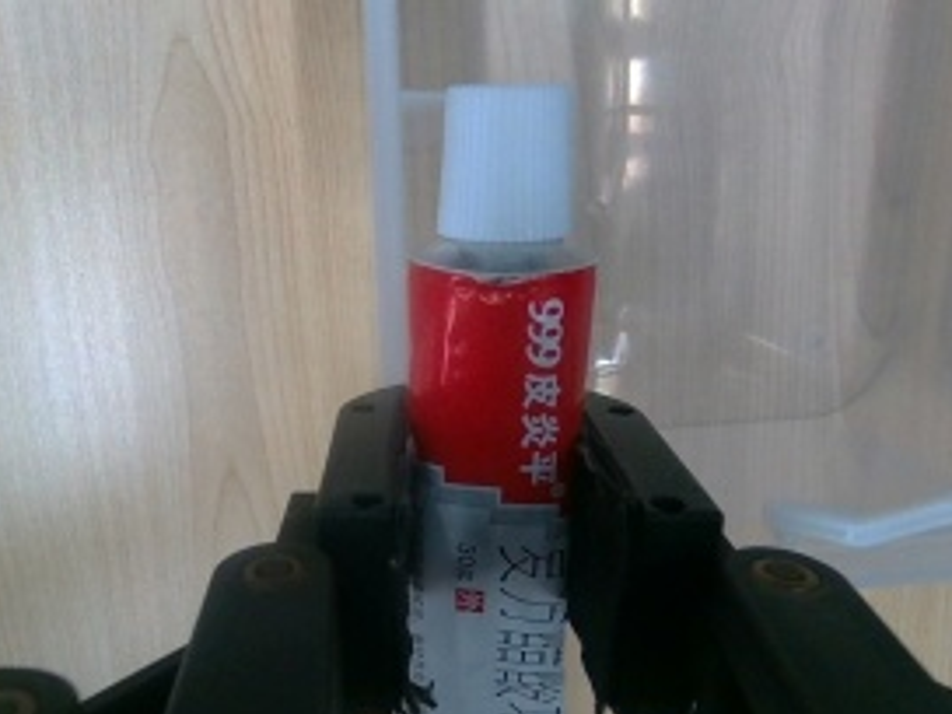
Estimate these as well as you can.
### How wide is the white screw cap @ (505, 162), so I know how far to open the claw? Tell me briefly.
Around 1.4 centimeters, I'd say.

### Tell me the distance from the viewpoint to the red-and-white tube @ (491, 404). Tell me briefly.
I'd say 8.5 centimeters.

